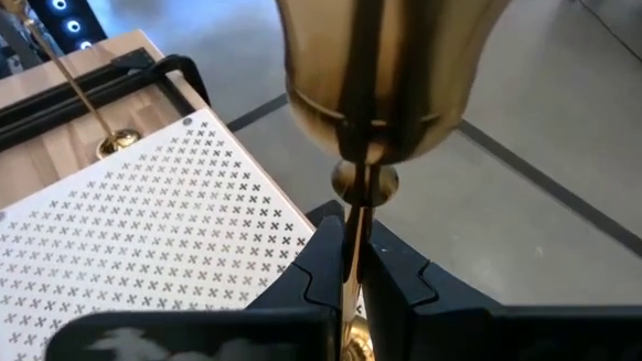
Which one's nearer, the spot at x=484, y=223 or the spot at x=282, y=267?
A) the spot at x=484, y=223
B) the spot at x=282, y=267
B

Quick one: depth of the spot at x=582, y=201?
A) 1.4 m
B) 3.2 m
C) 2.1 m
D) 0.9 m
A

Judging by depth only, is the spot at x=329, y=130 nearer to the viewer than the spot at x=592, y=2?
A) Yes
B) No
A

I'm trying to tell which is farther from the camera, the spot at x=407, y=75 or the spot at x=196, y=55.
A) the spot at x=407, y=75
B) the spot at x=196, y=55
B

